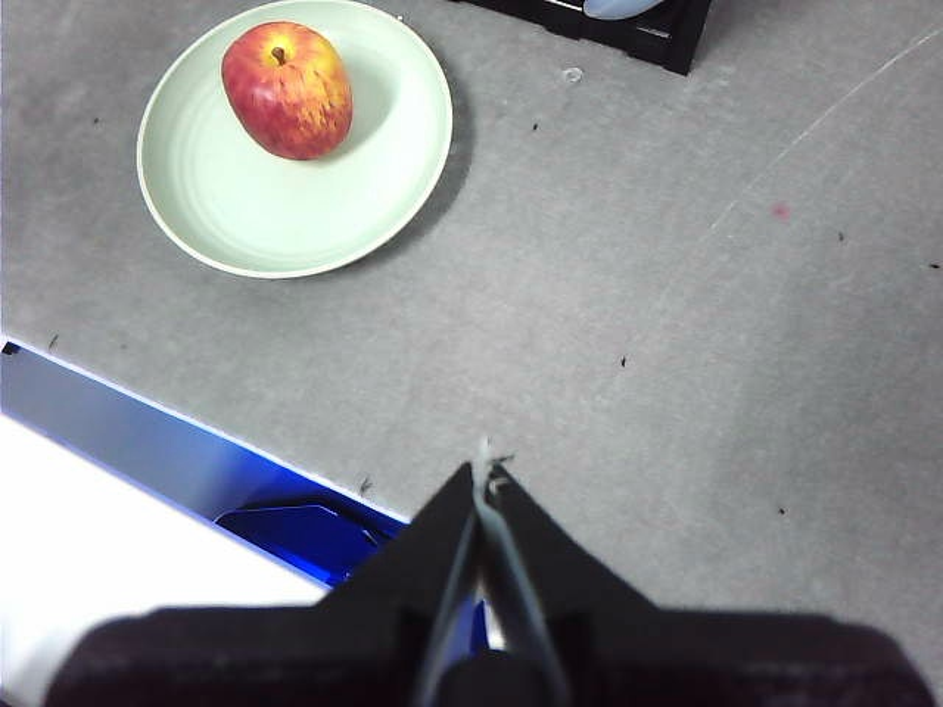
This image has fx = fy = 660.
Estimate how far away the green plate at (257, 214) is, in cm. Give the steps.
Actual size ≈ 19.6 cm
Edges: (139, 139), (450, 139)
Apparent size = 450 - 139 = 311 px
Distance from the camera = focal length * actual size / apparent size = 660 * 19.6 / 311 = 41.6 cm
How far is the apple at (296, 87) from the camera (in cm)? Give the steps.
Actual size ≈ 6.7 cm
Edges: (233, 109), (343, 72)
Apparent size = sqrt((343 - 233)^2 + (109 - 72)^2) = 116 px
Distance from the camera = focal length * actual size / apparent size = 660 * 6.7 / 116 = 38.1 cm
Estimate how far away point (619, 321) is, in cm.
38.9
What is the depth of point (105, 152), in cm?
45.0
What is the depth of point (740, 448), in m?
0.36
